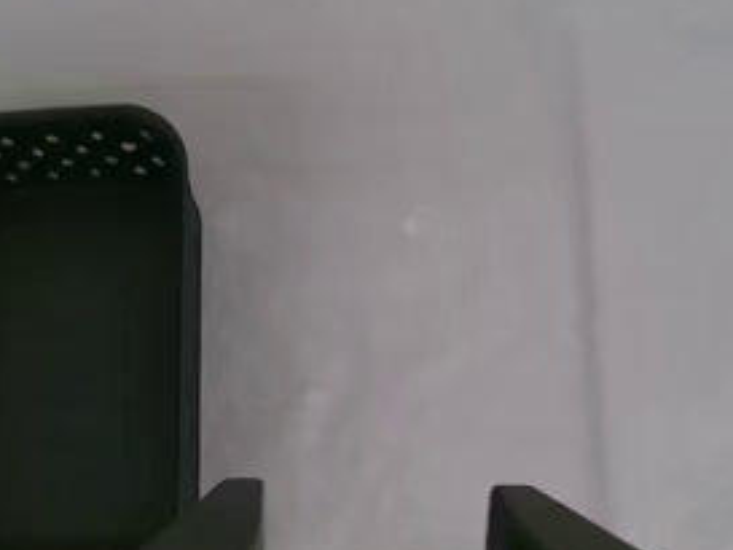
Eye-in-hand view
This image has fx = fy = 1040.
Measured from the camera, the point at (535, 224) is 0.431 m away.
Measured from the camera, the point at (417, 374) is 0.417 m away.
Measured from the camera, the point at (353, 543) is 0.399 m away.
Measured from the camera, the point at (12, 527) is 0.406 m away.
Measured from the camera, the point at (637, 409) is 0.408 m away.
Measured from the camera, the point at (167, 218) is 0.440 m away.
